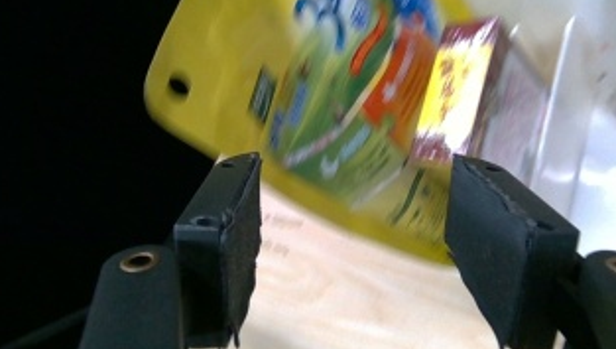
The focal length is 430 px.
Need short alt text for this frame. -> Blurry wrist-camera view of black gripper jaws over a yellow board, a colourful package and a small box.
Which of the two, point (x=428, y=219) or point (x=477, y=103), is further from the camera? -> point (x=428, y=219)
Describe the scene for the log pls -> Two black gripper jaws reach in from the bottom of the frame, with a pale surface between them. Beyond them are a yellow board with a hole in one corner, a colourful printed area and a small dark red and yellow box, all out of focus. A white item is on the right, and the left side is nearly all black.
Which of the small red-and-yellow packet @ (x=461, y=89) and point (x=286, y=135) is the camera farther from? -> small red-and-yellow packet @ (x=461, y=89)
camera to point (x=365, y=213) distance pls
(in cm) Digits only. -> 16.7
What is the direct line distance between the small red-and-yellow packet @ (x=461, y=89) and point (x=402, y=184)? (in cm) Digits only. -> 4.5
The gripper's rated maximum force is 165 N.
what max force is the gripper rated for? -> 165 N
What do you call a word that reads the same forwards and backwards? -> A palindrome
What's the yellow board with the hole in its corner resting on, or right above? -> It's over a pale, light-coloured surface with faint print on it.
